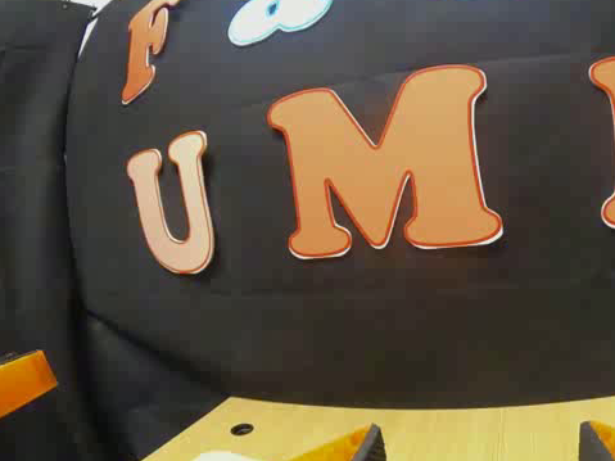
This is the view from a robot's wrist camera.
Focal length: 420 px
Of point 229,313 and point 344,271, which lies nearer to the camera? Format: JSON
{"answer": "point 344,271"}
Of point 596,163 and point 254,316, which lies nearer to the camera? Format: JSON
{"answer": "point 596,163"}
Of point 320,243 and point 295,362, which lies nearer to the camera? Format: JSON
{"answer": "point 320,243"}
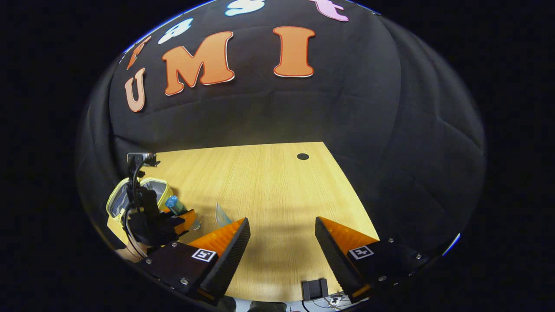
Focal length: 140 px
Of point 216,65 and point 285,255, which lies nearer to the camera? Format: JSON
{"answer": "point 285,255"}
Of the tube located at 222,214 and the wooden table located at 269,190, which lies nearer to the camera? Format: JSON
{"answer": "tube"}
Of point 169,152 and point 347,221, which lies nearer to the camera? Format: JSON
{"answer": "point 347,221"}
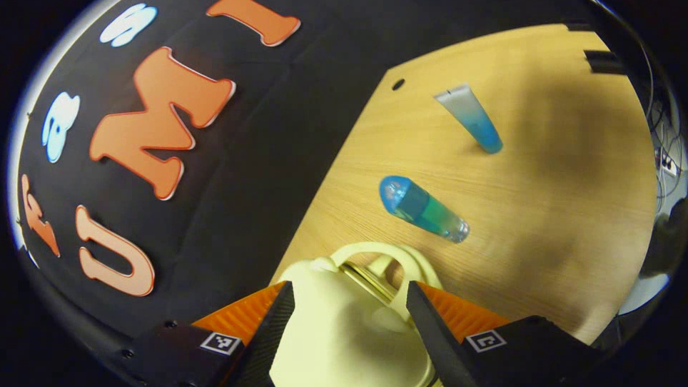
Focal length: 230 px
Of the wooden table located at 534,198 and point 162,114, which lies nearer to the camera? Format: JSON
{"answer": "wooden table located at 534,198"}
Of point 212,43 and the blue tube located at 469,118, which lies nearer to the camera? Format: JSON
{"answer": "blue tube located at 469,118"}
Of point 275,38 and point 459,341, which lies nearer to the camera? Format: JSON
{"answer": "point 459,341"}
